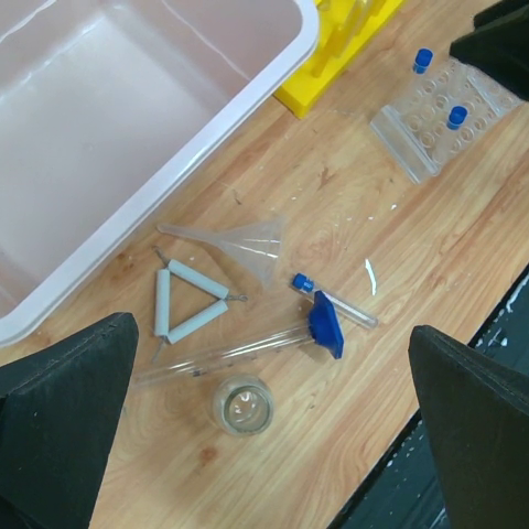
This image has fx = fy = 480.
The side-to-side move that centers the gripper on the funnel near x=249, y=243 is 0.024 metres to the left.
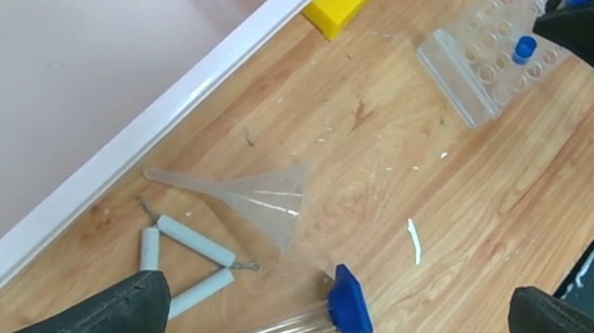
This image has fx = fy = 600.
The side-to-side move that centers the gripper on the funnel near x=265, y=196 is 0.053 metres to the left.
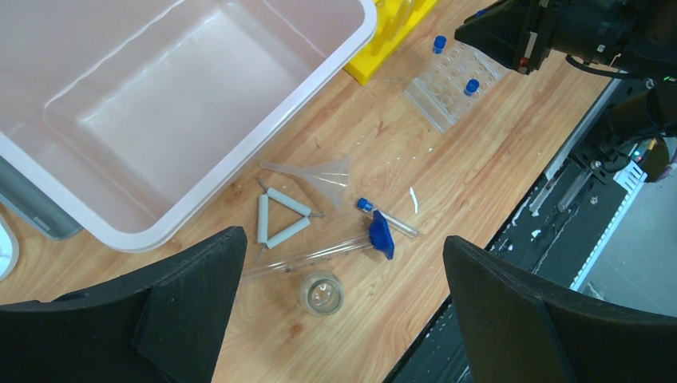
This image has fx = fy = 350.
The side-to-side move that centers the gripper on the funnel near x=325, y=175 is 0.026 metres to the left.
